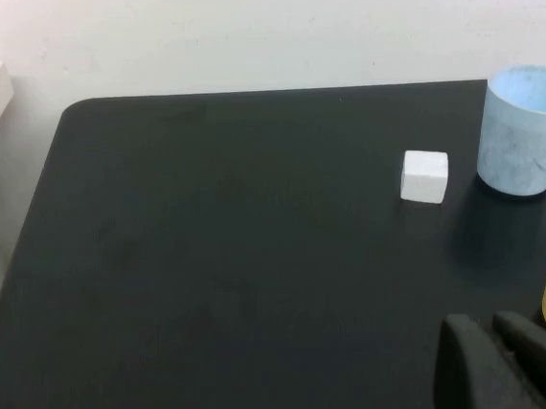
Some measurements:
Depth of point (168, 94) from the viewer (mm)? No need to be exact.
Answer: Around 656 millimetres
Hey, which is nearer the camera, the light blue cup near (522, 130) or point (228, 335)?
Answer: Point (228, 335)
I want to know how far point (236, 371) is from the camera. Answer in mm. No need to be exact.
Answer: Around 364 millimetres
